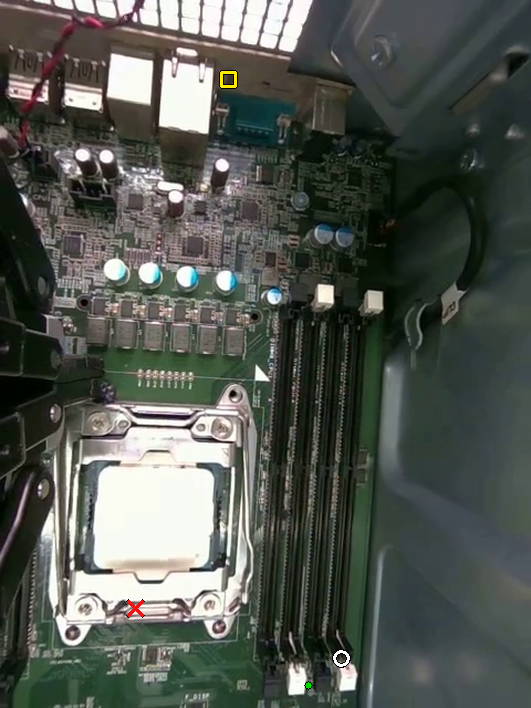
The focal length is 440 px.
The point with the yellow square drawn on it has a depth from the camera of 0.156 m.
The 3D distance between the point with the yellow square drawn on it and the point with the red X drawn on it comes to 0.200 m.
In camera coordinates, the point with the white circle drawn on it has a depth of 0.173 m.
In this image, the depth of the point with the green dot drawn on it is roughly 0.171 m.
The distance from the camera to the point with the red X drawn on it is 0.167 m.
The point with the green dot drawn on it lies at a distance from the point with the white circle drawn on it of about 0.016 m.
